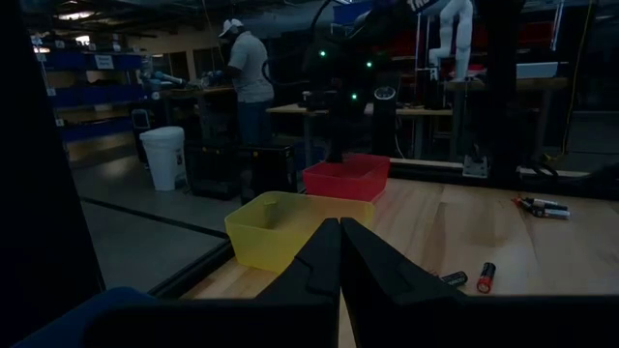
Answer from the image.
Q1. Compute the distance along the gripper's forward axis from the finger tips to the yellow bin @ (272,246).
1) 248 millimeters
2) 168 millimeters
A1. 1)

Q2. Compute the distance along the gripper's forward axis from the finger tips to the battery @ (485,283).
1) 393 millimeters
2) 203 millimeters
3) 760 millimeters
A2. 2)

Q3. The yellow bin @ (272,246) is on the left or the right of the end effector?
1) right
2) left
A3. 2)

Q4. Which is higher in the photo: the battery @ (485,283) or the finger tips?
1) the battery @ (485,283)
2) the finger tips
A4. 2)

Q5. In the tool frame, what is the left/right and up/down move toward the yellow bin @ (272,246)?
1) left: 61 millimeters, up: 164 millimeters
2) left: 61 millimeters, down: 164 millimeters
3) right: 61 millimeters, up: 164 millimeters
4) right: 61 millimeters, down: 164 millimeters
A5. 2)

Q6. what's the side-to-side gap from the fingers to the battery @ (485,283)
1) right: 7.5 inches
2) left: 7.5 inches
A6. 1)

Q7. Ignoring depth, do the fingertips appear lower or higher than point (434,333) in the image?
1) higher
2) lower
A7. 1)

